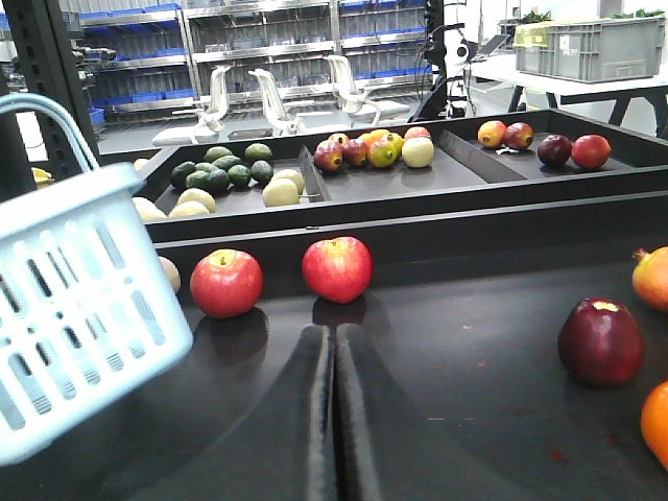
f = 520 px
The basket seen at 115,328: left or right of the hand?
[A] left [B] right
[A]
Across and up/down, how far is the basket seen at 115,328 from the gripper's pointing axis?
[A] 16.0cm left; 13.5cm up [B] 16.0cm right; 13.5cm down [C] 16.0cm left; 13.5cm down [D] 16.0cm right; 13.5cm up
[C]
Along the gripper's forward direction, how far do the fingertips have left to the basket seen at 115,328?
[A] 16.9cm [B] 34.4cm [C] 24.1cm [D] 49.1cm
[C]
